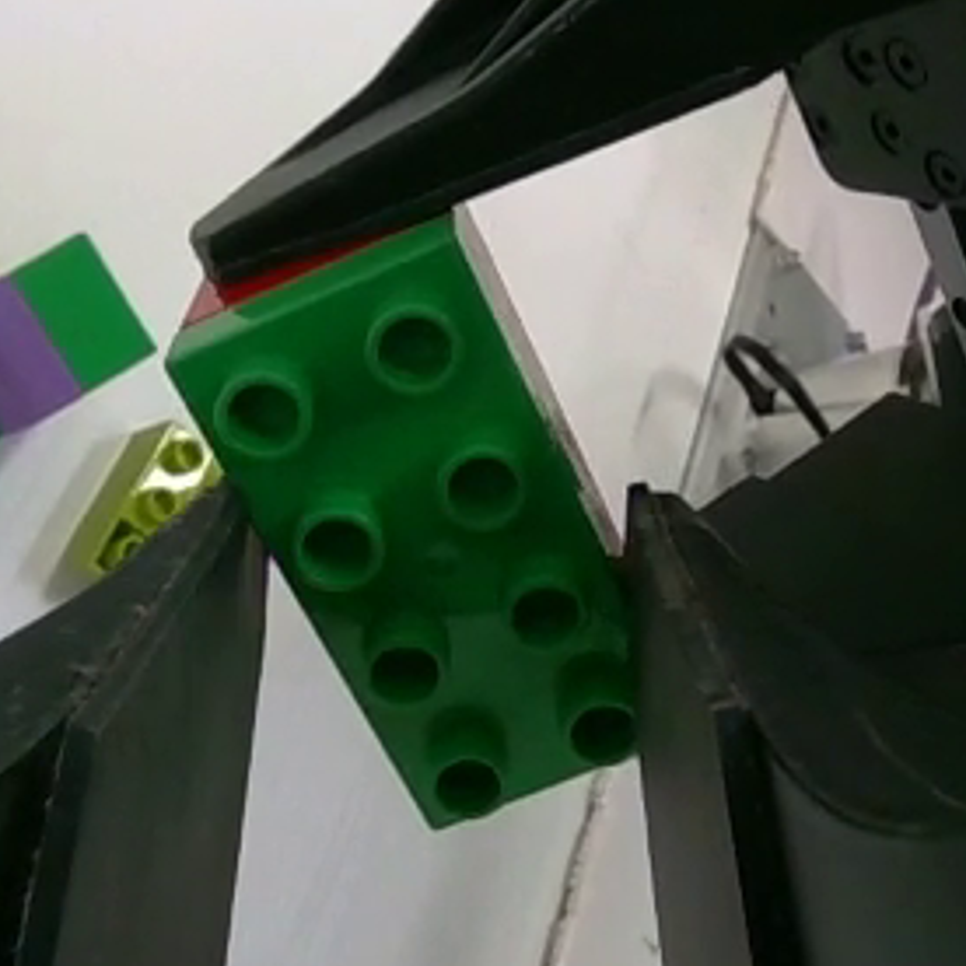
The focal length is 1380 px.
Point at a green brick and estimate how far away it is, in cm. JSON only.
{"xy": [421, 530], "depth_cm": 14.3}
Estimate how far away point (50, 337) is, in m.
0.302
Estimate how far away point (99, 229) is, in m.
0.385
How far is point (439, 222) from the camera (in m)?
0.142
